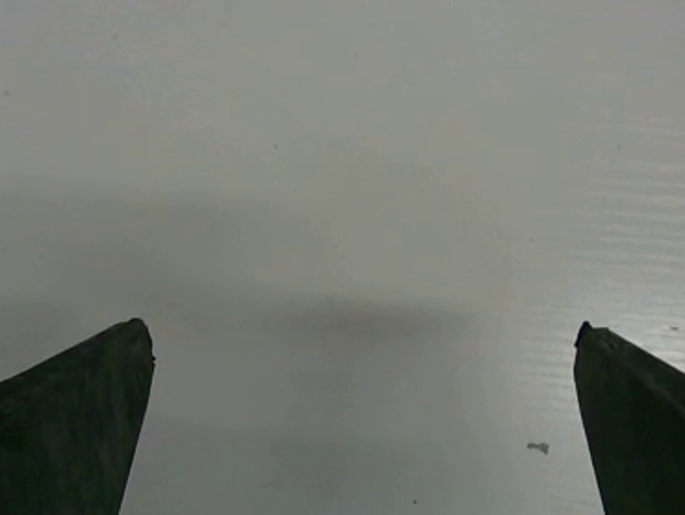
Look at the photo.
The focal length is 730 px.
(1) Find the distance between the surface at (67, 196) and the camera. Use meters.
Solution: Around 0.248 m.
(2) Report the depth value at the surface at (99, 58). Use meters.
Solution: Around 0.252 m.
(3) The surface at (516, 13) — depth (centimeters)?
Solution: Around 23.6 cm.
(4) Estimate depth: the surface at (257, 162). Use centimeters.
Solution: Around 24.1 cm.
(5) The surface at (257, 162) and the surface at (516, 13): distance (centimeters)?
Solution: Around 9.9 cm.
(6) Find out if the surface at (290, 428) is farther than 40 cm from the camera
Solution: No.
